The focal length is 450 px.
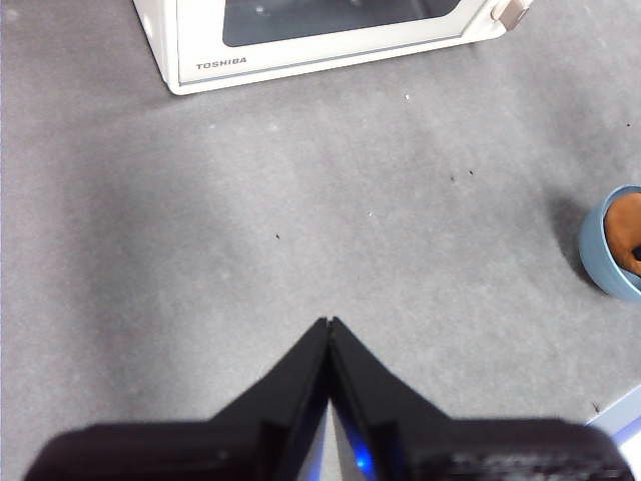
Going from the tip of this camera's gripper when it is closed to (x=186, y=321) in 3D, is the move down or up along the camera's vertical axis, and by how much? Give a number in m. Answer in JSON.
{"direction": "down", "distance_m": 0.031}

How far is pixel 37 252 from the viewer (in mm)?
335

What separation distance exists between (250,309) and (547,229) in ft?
1.03

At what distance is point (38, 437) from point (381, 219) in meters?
0.31

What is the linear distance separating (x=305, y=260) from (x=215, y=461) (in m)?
0.34

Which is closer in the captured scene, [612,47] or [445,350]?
[445,350]

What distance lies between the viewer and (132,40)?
410 millimetres

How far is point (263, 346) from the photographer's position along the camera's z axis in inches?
14.05

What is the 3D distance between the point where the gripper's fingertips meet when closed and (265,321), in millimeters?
248

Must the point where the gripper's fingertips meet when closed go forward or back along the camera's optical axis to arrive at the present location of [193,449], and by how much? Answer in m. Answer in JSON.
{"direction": "back", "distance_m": 0.070}

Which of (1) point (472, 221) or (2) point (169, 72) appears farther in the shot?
(1) point (472, 221)

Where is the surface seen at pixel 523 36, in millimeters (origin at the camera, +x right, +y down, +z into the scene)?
(237, -249, 556)

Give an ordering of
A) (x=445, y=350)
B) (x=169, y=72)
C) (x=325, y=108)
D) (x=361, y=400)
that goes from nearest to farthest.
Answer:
(x=361, y=400) < (x=169, y=72) < (x=445, y=350) < (x=325, y=108)

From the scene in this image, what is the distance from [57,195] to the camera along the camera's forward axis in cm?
35.1

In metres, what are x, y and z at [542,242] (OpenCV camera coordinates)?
(0.218, 0.001, 0.466)

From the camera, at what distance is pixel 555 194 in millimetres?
490

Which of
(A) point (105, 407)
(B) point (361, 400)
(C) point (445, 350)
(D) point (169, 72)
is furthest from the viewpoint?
(C) point (445, 350)

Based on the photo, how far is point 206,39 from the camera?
33.0 centimetres

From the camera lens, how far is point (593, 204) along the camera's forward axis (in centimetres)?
50.1

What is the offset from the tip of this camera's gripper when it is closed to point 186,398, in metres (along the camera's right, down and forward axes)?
(-0.103, 0.084, 0.208)

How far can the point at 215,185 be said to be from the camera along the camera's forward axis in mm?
388

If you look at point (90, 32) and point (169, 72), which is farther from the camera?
point (90, 32)

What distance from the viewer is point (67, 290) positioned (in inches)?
13.07

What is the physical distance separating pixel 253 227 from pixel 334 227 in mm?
71

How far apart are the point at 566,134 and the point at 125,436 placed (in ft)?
1.88

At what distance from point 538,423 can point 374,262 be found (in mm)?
350

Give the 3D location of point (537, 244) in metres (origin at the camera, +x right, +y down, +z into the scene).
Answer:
(0.212, 0.003, 0.463)
